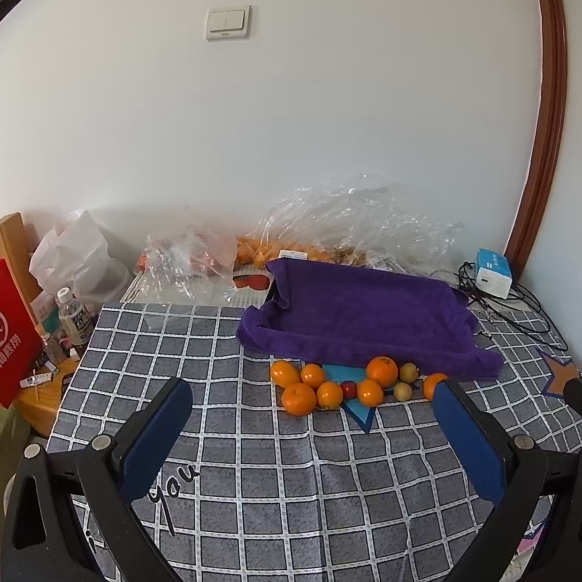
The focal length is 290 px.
If the large orange located at x=298, y=398 is nudged a bit to the left in the camera view, does the horizontal gap between it and the bottle located at x=73, y=313 shrink? Answer: yes
Which way, right or left, would the bottle located at x=73, y=313 travel in the picture if someone kicked it straight at the large orange located at x=298, y=398? Answer: right
